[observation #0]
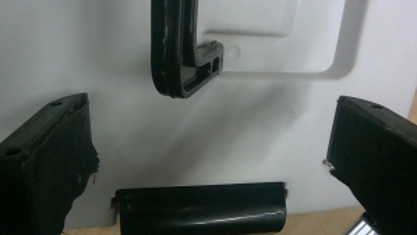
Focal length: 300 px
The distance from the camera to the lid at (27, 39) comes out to 10 centimetres.
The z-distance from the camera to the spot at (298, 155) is 14 centimetres.
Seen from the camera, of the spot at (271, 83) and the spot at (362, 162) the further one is the spot at (271, 83).
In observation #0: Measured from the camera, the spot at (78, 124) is 8 centimetres away.
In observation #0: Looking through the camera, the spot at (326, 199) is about 15 centimetres away.
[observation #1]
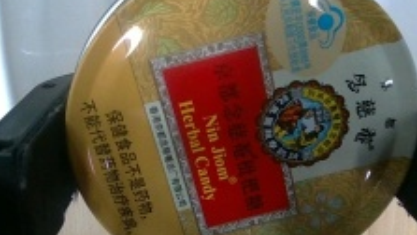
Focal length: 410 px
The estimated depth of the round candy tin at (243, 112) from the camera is 8 centimetres.
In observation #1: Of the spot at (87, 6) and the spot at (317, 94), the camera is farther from the spot at (87, 6).
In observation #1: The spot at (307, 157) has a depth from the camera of 8 centimetres.
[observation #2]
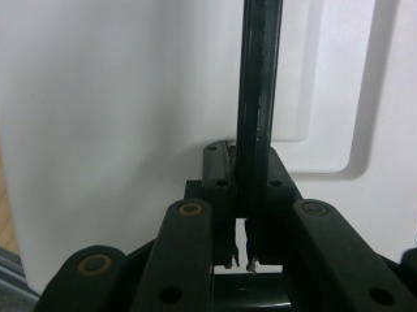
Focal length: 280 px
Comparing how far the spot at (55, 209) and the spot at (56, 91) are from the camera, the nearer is the spot at (56, 91).
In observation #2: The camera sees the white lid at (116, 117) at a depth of 14 centimetres.
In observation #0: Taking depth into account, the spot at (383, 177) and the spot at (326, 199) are 7 centimetres apart.
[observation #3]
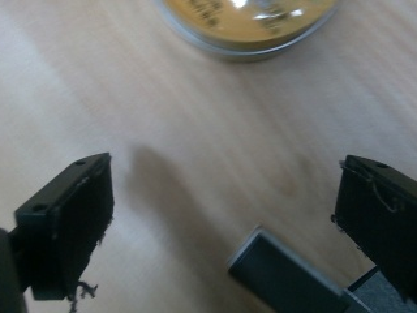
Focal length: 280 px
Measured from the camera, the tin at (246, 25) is 9 centimetres away.
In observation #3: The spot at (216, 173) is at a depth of 11 centimetres.
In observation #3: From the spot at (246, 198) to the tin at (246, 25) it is 6 centimetres.
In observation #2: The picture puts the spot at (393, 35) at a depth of 14 centimetres.
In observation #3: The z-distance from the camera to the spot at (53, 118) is 11 centimetres.
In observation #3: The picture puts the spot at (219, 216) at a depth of 11 centimetres.
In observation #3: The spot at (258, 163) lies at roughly 11 centimetres from the camera.
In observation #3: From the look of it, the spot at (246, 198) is 11 centimetres from the camera.
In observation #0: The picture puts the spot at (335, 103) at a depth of 13 centimetres.
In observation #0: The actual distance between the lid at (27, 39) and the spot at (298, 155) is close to 12 centimetres.
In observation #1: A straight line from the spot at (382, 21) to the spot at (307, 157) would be 3 centimetres long.
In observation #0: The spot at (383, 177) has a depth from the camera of 8 centimetres.
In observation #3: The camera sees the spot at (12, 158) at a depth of 11 centimetres.
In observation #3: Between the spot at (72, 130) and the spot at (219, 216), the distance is 7 centimetres.
